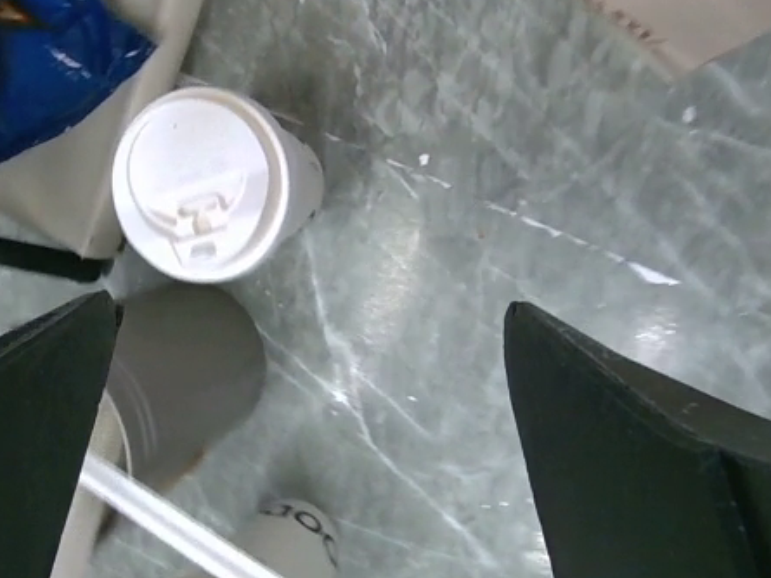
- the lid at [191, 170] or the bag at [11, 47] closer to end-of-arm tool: the lid
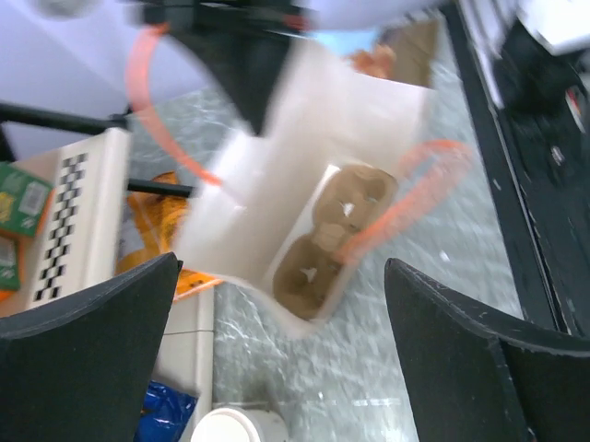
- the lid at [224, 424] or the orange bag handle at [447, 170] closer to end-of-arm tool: the lid
